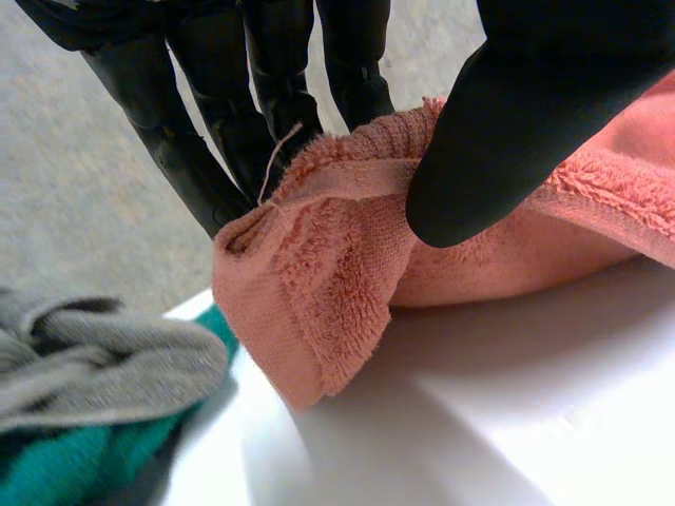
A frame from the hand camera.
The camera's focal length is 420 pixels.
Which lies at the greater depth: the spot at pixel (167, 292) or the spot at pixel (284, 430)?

The spot at pixel (167, 292).

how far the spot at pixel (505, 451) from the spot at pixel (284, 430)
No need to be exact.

0.12 meters.

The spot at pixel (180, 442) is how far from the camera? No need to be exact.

0.26 meters.

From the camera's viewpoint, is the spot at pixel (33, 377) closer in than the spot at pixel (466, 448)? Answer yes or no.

No.

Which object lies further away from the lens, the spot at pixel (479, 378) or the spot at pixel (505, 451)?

The spot at pixel (479, 378).

